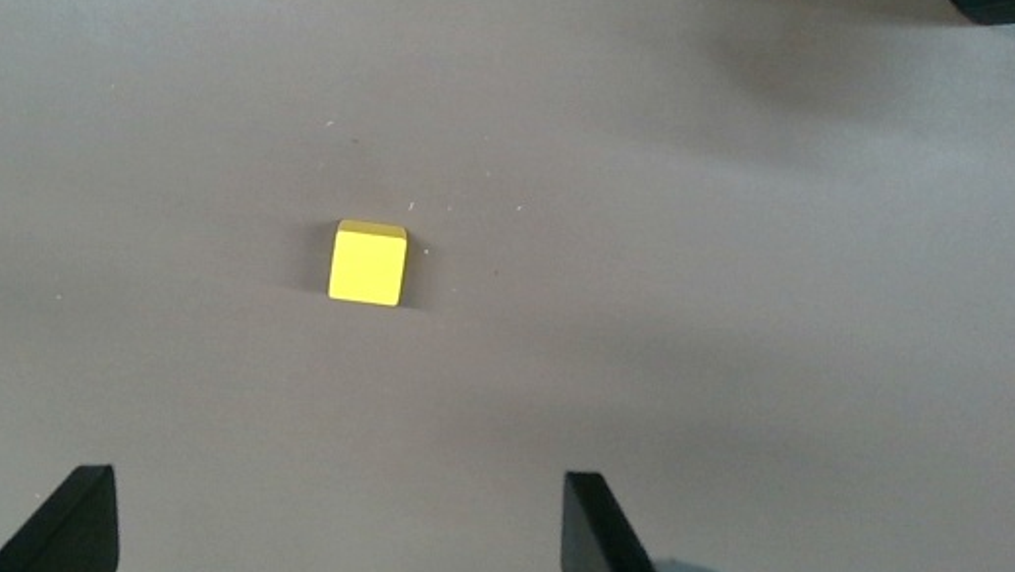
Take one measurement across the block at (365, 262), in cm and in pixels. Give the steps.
Physical size: about 5.0 cm
Endpoints: (332, 258), (402, 267)
Size in the image = sqrt((402 - 332)^2 + (267 - 258)^2) = 71 px
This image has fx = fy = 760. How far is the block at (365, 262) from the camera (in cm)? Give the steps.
Distance from the camera = focal length * physical size / size in the image = 760 * 5.0 / 71 = 53.5 cm
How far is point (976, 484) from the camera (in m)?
0.604
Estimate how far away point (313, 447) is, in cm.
60.9
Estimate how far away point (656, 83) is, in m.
0.558
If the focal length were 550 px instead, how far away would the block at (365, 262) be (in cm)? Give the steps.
Distance from the camera = focal length * physical size / size in the image = 550 * 5.0 / 71 = 38.7 cm
